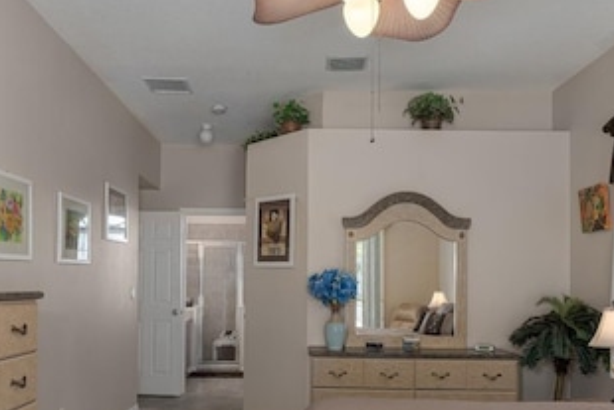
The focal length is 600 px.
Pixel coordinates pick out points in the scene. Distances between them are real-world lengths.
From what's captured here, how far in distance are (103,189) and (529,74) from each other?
348 cm

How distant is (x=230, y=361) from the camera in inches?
346

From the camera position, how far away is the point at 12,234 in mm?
3198

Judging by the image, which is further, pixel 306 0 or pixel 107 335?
pixel 107 335

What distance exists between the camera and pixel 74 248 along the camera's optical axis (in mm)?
4141

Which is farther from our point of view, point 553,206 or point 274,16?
point 553,206

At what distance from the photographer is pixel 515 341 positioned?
4.51 metres

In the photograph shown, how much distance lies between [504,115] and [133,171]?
339cm

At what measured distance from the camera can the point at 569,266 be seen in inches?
188

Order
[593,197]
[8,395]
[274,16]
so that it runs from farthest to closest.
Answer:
[593,197]
[274,16]
[8,395]

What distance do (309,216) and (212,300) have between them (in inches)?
188

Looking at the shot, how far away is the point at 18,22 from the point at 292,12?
1.76 metres

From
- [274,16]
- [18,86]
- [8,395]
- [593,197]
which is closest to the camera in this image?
[8,395]

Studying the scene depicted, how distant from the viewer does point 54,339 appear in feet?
12.4

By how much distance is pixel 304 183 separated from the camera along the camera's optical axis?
15.9 feet

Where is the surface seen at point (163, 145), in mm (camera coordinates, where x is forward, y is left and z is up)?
(6785, 1625, 650)

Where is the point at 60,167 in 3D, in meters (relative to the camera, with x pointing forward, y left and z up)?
(3.97, 1.65, 0.24)

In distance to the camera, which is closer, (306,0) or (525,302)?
(306,0)

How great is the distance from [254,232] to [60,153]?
5.80ft

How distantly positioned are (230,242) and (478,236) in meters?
4.91

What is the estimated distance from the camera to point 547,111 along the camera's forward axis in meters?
5.27

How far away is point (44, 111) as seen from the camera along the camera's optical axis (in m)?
3.72

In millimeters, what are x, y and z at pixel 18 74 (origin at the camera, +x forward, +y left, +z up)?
(3366, 1615, 722)
